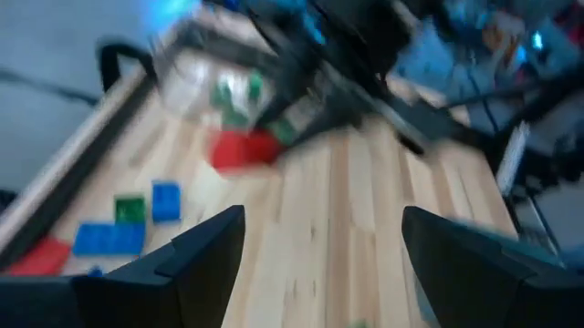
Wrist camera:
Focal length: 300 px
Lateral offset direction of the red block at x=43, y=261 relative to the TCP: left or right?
left
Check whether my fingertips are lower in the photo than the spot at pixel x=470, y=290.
no
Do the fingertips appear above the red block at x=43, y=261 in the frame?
yes
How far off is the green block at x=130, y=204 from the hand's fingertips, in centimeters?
around 30.6 centimeters
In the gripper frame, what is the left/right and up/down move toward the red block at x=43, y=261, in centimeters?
left: 25.6 centimeters / down: 12.8 centimeters
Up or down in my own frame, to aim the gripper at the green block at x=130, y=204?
down
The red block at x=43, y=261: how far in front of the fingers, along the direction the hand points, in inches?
around 5.5 inches
